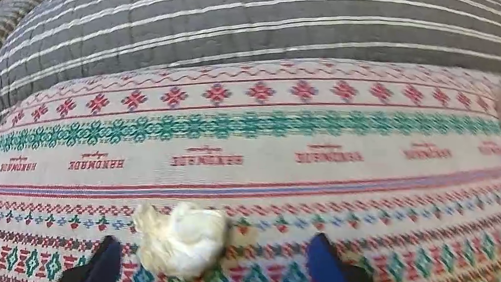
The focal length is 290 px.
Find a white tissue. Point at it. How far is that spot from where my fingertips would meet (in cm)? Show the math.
Where the fingertips would meet: at (217, 245), depth ≈ 12.9 cm
White tissue: at (183, 243), depth ≈ 12.0 cm
Forward = object depth - fingertip depth = 12.0 - 12.9 = -0.9 cm
Right of the fingertips ≈ -1.5 cm
Down from the fingertips ≈ -0.3 cm
Distance = sqrt(forward^2 + right^2 + down^2) = sqrt((-0.9)^2 + (-1.5)^2 + (-0.3)^2) = 1.8 cm
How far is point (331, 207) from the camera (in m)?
0.141
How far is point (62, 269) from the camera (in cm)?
13.4
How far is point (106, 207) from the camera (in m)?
0.154
